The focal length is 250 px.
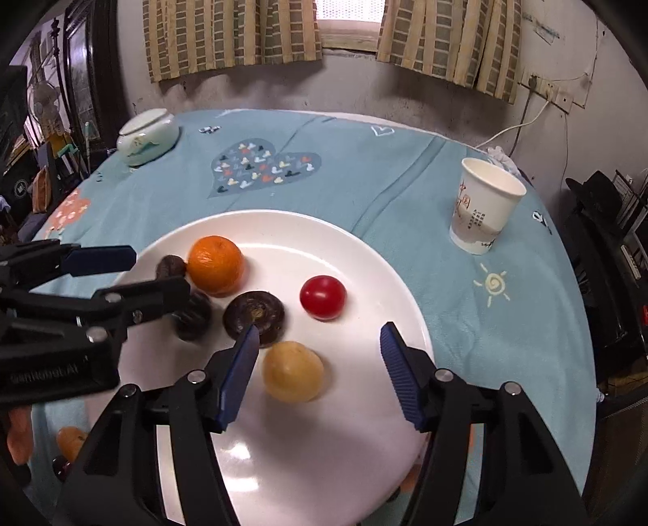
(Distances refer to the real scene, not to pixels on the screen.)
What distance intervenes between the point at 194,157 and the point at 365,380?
1.307 ft

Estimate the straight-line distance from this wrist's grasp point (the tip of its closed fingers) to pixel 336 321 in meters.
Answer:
0.051

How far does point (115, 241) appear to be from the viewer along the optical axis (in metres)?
0.237

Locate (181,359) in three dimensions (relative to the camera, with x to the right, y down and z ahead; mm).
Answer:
(-105, 72, 157)

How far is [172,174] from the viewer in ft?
1.047

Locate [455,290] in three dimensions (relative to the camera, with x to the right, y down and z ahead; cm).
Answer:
(11.9, 2.3, 19.6)

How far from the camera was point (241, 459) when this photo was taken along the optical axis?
11.7cm

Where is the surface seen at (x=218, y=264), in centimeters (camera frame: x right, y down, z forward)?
(-7.4, 0.0, 17.0)

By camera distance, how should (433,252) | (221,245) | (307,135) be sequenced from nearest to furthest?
(221,245) < (433,252) < (307,135)

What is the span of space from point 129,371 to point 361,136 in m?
0.435

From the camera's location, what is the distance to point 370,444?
0.120 m

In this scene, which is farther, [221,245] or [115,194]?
[115,194]

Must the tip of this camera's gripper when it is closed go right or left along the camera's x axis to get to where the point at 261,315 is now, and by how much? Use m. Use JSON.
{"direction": "left", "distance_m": 0.041}

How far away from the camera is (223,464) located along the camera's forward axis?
0.370ft

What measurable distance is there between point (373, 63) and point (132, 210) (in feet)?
2.851

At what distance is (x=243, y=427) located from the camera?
0.132 m

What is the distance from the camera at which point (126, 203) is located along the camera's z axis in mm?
283

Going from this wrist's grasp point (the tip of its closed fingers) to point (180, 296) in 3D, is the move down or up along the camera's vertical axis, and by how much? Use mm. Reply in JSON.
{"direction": "up", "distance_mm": 20}

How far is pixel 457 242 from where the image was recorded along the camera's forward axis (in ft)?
0.761

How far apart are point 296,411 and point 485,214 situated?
0.737 feet

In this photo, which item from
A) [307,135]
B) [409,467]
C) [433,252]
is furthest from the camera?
[307,135]

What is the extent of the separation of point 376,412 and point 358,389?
0.021 metres

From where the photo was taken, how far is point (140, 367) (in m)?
0.146

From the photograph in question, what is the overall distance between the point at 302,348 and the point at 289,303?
0.056m

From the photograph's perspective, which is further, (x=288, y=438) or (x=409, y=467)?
(x=288, y=438)

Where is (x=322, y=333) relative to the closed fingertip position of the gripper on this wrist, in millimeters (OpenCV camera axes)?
(0, 13, 45)

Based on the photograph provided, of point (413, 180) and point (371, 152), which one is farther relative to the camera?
point (371, 152)
